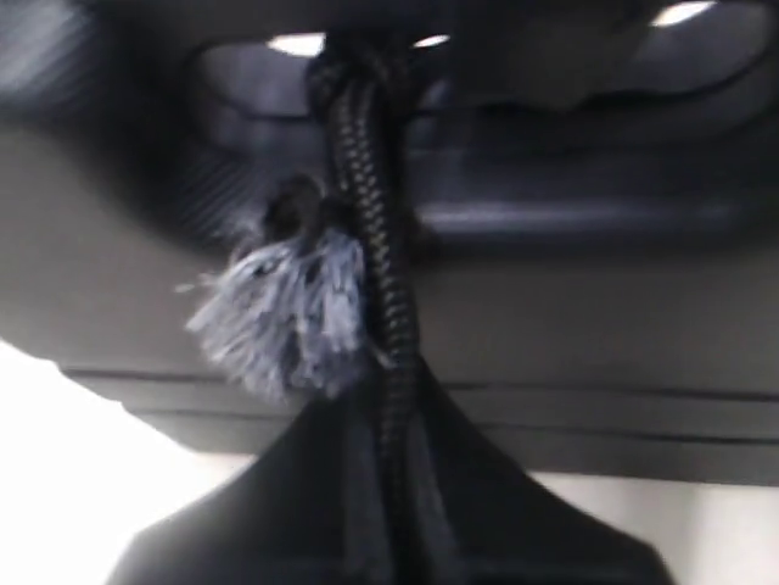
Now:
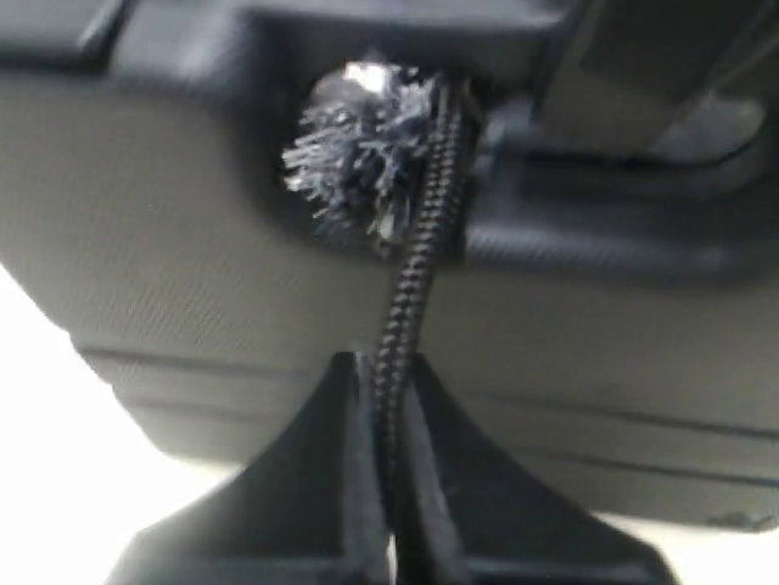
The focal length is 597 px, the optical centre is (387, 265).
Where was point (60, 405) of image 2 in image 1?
[106, 411]
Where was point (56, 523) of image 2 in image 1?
[111, 528]
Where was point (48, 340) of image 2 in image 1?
hidden
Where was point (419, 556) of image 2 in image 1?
on the gripper
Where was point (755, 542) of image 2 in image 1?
out of view
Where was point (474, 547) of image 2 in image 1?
on the gripper
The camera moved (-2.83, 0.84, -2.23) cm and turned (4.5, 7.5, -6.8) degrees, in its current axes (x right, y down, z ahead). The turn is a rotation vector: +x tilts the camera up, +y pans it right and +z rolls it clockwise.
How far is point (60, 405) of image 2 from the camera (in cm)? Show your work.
Same point in image 1: (106, 411)
Lens distortion: small
With the camera's turn undone = (106, 411) rotated by (-4.5, -7.5, 6.8) degrees = (-24, 432)
Shift in x = -24 - 60 = -84 px
Pixels from centre = -24 - 387 = -411 px
Depth = (focal length · move right - pixels from centre · move ahead) / shift = (597 · (-2.83) - (-411) · (-2.23)) / (-84) = (-1689.51 - 916.53) / (-84) = -2606.04 / (-84) = 31.0 cm
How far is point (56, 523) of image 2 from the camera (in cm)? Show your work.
Same point in image 1: (111, 528)
Lens distortion: small
With the camera's turn undone = (111, 528) rotated by (-4.5, -7.5, 6.8) degrees = (-41, 566)
Shift in x = -41 - 56 = -97 px
Pixels from centre = -41 - 387 = -428 px
Depth = (focal length · move right - pixels from centre · move ahead) / shift = (597 · (-2.83) - (-428) · (-2.23)) / (-97) = (-1689.51 - 954.44) / (-97) = -2643.95 / (-97) = 27.3 cm
